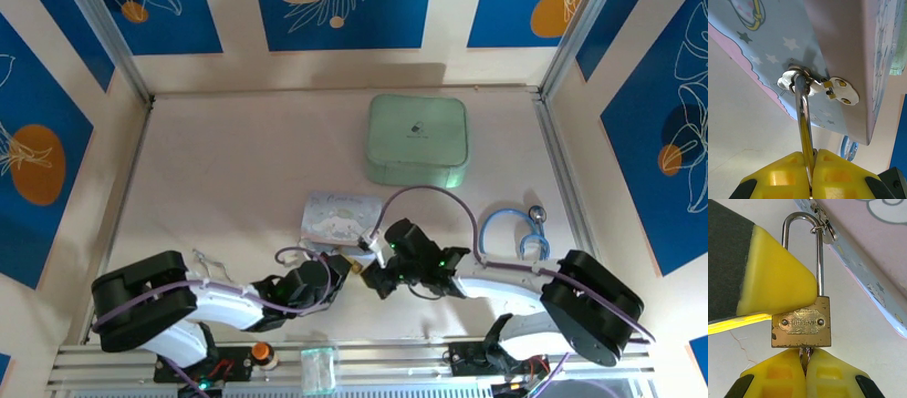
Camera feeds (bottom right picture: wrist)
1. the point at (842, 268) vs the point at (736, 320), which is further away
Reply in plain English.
The point at (842, 268) lies farther out.
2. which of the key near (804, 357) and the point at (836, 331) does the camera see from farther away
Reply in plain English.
It's the point at (836, 331).
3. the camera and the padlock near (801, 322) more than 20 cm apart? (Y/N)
N
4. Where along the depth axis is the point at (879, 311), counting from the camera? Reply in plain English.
12.1 cm.
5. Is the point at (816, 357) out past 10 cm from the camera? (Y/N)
N
